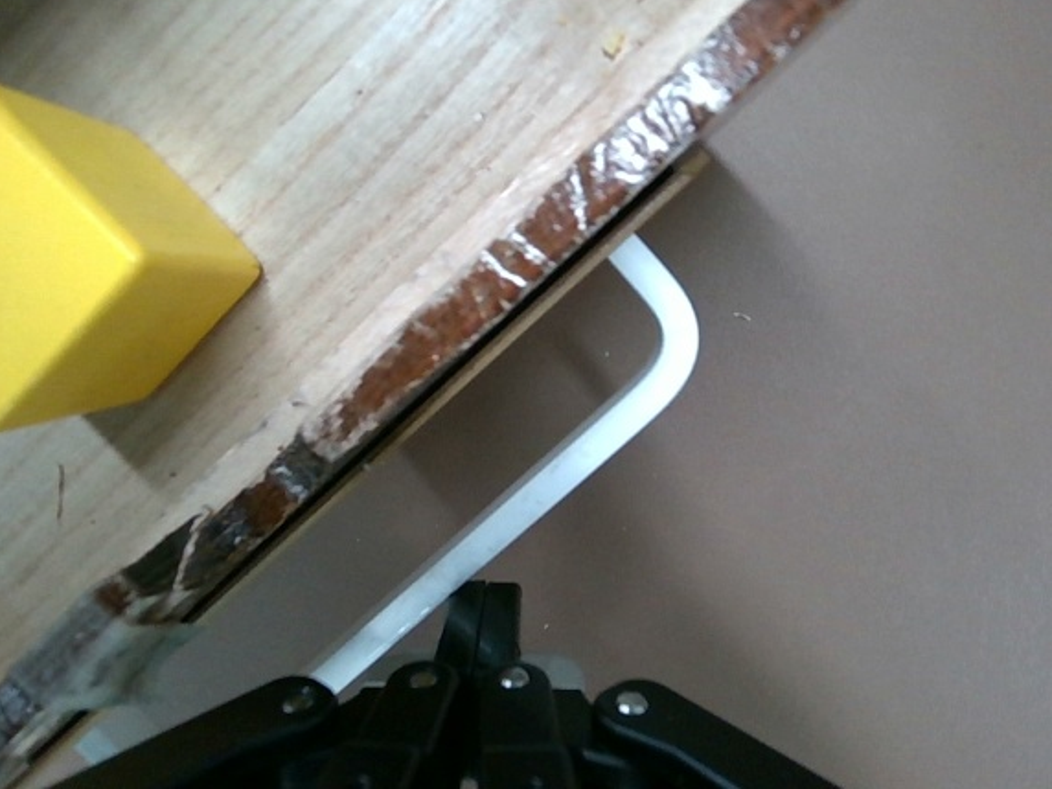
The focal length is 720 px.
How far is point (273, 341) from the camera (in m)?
0.184
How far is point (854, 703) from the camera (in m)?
0.285
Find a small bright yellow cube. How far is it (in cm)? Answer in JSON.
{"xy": [87, 269], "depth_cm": 13.2}
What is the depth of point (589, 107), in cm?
17.0
